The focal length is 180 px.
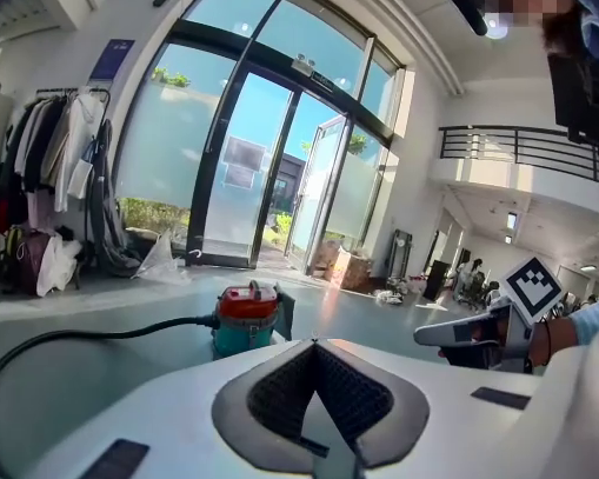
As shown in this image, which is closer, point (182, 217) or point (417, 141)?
point (182, 217)

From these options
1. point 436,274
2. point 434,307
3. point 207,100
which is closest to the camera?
point 207,100

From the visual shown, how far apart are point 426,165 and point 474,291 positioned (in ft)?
15.00

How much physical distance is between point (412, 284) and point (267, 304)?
3766mm

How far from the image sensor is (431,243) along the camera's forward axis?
12.604ft

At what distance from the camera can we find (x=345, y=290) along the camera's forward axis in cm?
241.9

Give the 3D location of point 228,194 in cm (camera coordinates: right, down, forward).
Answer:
(-80.6, -51.5, 196.2)

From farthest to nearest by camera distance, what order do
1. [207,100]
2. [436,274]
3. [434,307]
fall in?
[436,274] → [434,307] → [207,100]

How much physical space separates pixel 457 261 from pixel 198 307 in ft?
25.30

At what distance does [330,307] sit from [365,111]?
2.90 m

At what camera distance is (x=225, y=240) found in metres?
2.07

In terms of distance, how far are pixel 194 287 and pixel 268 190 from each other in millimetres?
1340

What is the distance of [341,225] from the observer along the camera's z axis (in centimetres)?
282.4

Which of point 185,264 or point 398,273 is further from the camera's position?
point 398,273

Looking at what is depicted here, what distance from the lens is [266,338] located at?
0.80m

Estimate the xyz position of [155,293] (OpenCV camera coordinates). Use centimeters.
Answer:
(-116.9, 41.6, 119.9)

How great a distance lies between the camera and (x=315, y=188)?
8.966 feet

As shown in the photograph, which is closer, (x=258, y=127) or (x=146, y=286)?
(x=146, y=286)

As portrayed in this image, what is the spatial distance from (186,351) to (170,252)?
91.0cm

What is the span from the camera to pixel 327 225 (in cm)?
269.8

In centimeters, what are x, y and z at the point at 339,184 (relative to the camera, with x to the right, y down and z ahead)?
(59.3, -83.9, 259.3)

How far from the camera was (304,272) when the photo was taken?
2631 mm

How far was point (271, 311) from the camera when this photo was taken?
0.81 m
